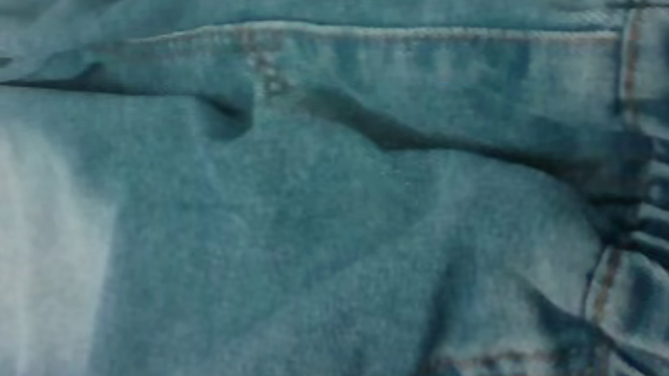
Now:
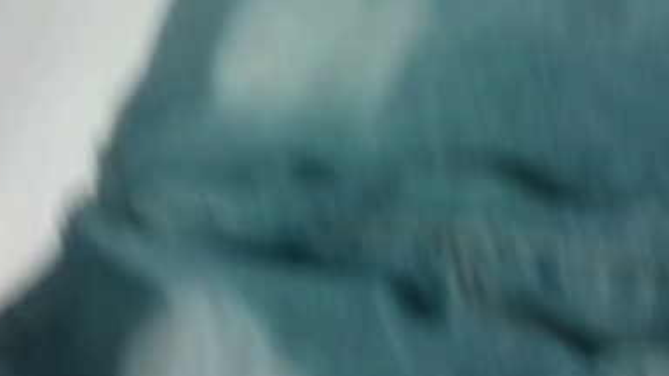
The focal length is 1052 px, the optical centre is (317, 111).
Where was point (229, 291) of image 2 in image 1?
[26, 132]
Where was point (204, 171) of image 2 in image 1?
out of view
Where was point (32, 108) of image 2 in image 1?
out of view
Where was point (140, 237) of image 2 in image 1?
out of view
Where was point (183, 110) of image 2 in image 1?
out of view
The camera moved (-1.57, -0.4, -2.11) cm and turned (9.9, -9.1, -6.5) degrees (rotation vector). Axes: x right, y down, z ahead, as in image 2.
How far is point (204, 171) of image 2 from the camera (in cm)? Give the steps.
Match in image 1: out of view, so can't triangulate
Depth by eye ≈ 52.8 cm
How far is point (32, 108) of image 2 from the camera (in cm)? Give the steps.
Match in image 1: out of view, so can't triangulate
Depth by eye ≈ 81.4 cm
